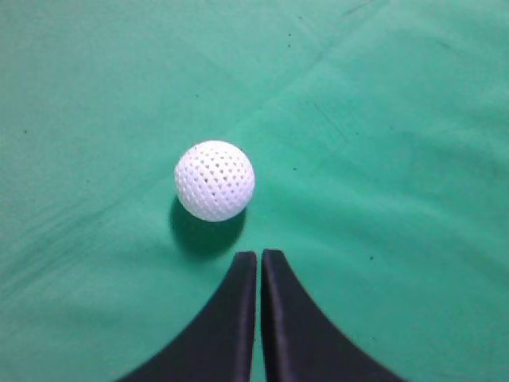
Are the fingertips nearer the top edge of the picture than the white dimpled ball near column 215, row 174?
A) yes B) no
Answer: B) no
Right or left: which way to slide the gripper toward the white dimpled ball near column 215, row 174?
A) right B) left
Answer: B) left
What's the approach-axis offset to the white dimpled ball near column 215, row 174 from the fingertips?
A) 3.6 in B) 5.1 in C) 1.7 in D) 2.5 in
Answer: D) 2.5 in
